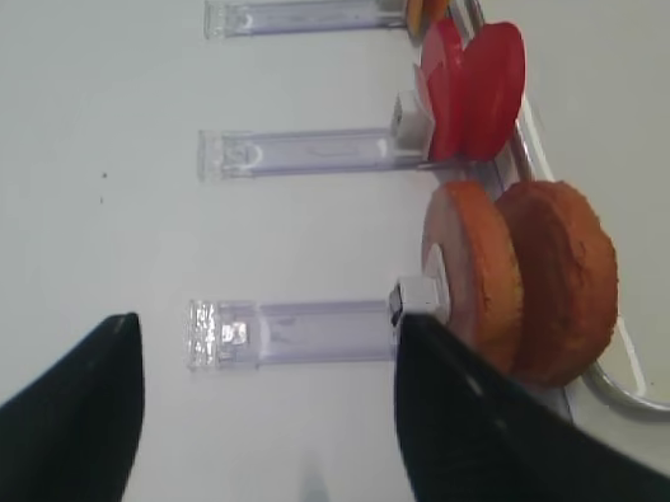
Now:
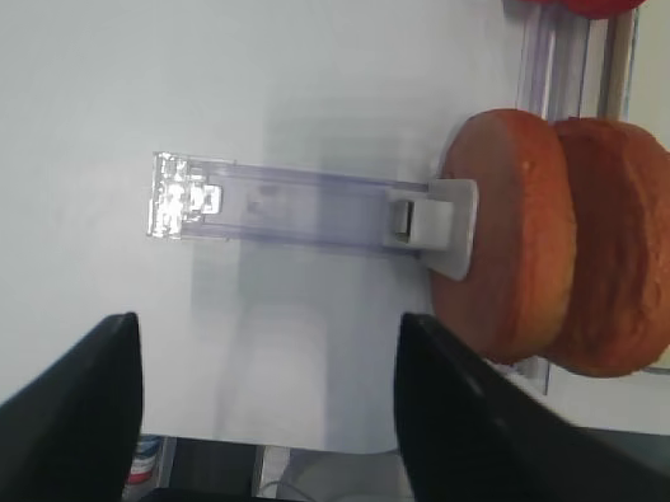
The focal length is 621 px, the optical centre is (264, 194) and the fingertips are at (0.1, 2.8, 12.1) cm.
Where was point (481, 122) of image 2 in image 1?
[435, 199]
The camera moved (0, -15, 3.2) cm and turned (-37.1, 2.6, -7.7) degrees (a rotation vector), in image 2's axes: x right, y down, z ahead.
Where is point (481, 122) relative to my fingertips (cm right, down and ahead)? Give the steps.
Match in image 1: (435, 199)
Lens distortion: small
Without the rotation = (435, 199) rotated by (37.1, -2.6, 7.7) degrees = (468, -233)
Shift in y = -233 - 122 = -355 px
Pixels from centre = -233 - 194 = -427 px
Depth = (focal length · move down - pixels from centre · move ahead) / shift = (621 · (-15) - (-427) · 3.2) / (-355) = (-9315 - (-1366.4)) / (-355) = -7948.6 / (-355) = 22.4 cm
Right of the camera = (x - centre x) · depth / focal length = (481 - 264) · 22.4 / 621 = 7.8 cm
Down from the camera = (y - centre y) · depth / focal length = (122 - 194) · 22.4 / 621 = -2.6 cm
Offset = (right, down, depth) - fingertips = (7.8, -2.6, 22.4) - (0.1, 2.8, 12.1) = (7.7, -5.4, 10.3) cm
Between the fingers? no
